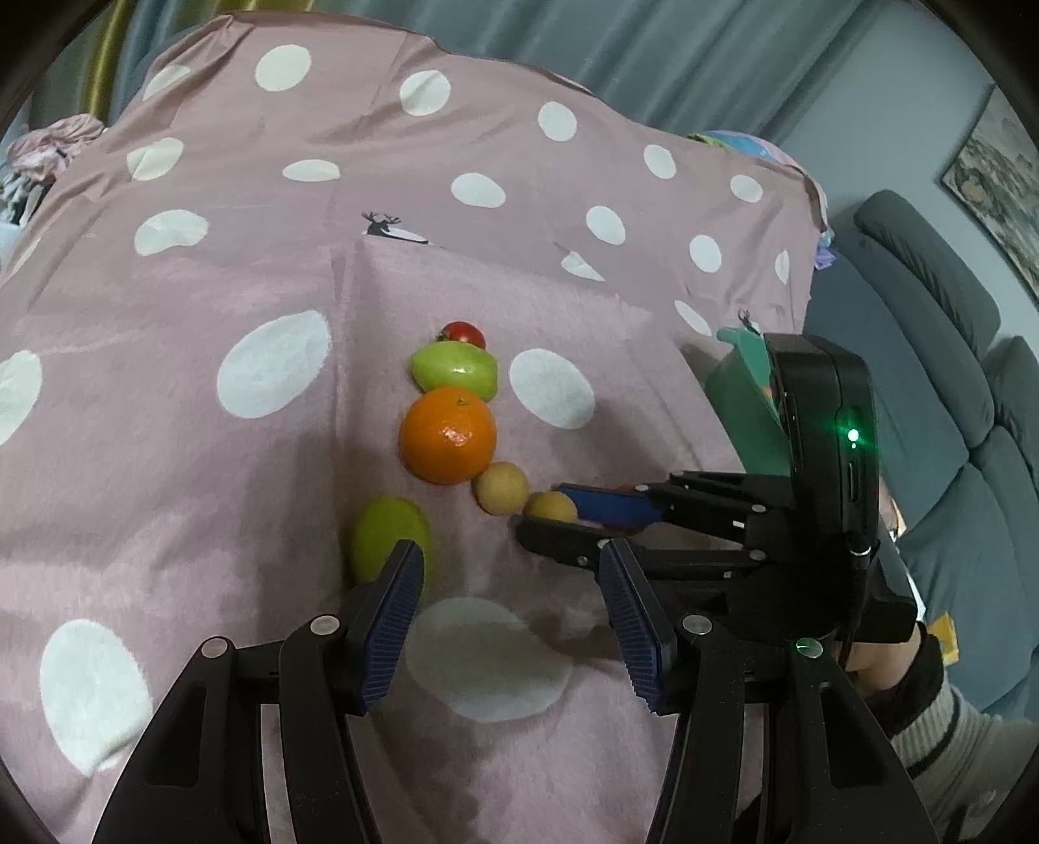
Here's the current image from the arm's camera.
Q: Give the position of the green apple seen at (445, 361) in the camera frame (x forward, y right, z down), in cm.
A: (20.9, -3.8, -4.4)
